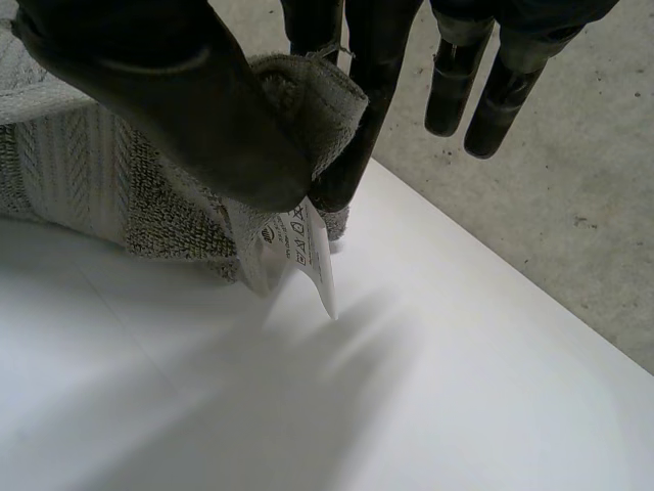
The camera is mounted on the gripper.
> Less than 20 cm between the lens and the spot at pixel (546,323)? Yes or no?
no
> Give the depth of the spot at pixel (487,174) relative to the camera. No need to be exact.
I'd say 59 cm.
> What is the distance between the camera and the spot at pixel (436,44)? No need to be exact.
Roughly 60 cm from the viewpoint.
